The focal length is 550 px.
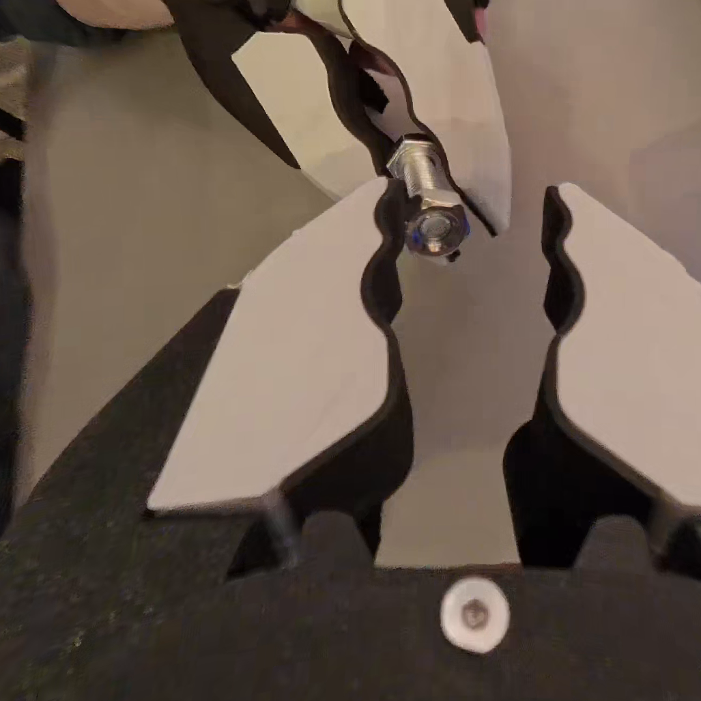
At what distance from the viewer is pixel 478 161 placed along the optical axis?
14.8 cm

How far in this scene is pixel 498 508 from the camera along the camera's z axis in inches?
9.73

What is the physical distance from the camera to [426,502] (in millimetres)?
263

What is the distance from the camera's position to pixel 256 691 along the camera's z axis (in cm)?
5.4

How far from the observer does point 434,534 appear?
25.8cm

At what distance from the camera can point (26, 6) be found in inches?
14.05

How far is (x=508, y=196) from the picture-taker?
15.5 centimetres

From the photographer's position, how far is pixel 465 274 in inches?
10.76

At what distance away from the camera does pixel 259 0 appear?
0.157 m
